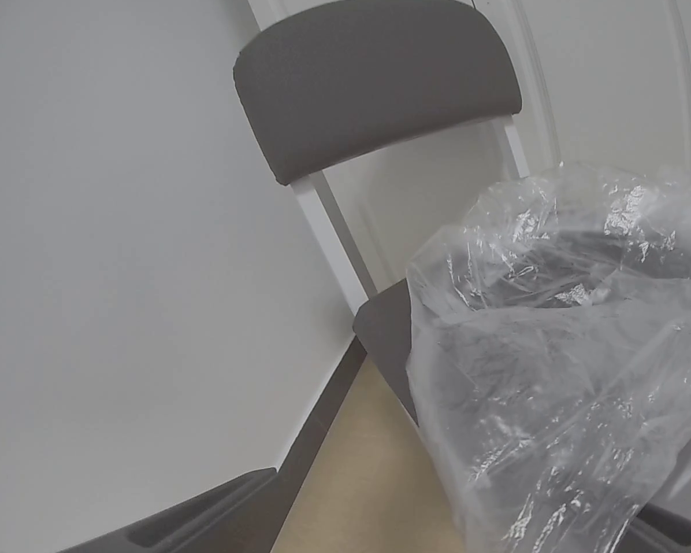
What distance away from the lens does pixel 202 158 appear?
0.682 metres

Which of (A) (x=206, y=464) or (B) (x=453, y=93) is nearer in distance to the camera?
(B) (x=453, y=93)

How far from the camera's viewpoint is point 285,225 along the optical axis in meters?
0.867

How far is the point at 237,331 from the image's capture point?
0.670 metres

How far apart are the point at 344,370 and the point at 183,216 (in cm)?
62.5

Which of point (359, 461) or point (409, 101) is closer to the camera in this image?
point (409, 101)

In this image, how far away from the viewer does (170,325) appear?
55.1 cm

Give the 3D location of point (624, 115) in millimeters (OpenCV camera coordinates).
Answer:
(449, -305, 348)

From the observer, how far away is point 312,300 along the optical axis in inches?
35.36

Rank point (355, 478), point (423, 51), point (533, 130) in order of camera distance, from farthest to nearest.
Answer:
point (355, 478) → point (533, 130) → point (423, 51)

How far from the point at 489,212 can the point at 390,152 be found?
38.8 cm

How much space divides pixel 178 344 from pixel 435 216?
0.573 metres

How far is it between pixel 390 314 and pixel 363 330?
37mm

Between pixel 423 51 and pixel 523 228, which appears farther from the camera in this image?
pixel 423 51

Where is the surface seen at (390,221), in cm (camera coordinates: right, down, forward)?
(9.5, -12.3, 65.8)

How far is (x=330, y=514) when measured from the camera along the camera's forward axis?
0.554m

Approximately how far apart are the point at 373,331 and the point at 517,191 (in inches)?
8.05

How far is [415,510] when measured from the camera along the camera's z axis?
473 mm

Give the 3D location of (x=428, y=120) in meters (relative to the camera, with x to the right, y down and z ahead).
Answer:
(0.100, -0.209, 0.370)

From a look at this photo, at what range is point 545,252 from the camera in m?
0.217

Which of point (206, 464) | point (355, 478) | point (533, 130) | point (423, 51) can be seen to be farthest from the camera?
point (355, 478)

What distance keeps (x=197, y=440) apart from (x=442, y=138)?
0.741 meters

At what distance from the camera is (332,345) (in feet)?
3.011
